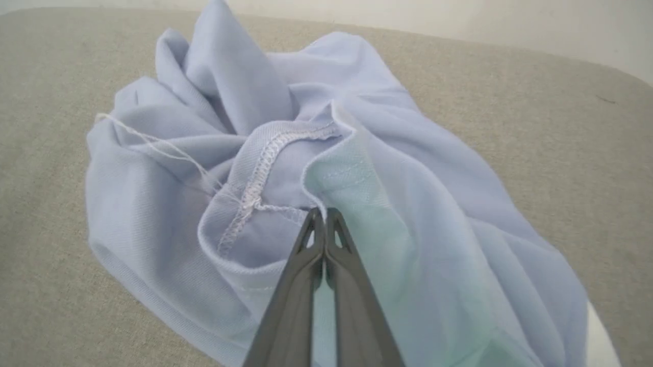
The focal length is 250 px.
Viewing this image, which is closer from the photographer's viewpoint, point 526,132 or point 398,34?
point 526,132

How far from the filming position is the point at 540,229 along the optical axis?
16.6cm

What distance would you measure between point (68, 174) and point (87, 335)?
0.469 feet

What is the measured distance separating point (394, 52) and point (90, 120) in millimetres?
320

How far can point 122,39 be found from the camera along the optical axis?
326 mm

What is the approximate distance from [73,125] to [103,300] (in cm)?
19.2

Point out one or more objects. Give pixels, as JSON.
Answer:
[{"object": "garment", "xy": [230, 101]}]

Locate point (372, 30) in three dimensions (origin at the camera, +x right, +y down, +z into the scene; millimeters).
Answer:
(54, -209, 300)

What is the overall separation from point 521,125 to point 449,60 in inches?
4.07

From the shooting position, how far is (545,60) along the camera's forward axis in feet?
0.836

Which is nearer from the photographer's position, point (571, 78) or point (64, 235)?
point (64, 235)

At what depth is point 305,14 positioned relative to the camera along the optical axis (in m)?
0.425

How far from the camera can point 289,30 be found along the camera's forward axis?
0.310m

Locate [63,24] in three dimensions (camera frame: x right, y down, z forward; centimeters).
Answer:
(-42.5, -28.4, 36.9)

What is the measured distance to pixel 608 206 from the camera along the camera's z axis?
17.3 centimetres

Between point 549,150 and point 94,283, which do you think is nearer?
point 94,283

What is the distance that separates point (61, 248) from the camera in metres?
0.182

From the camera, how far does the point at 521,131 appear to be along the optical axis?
0.672ft
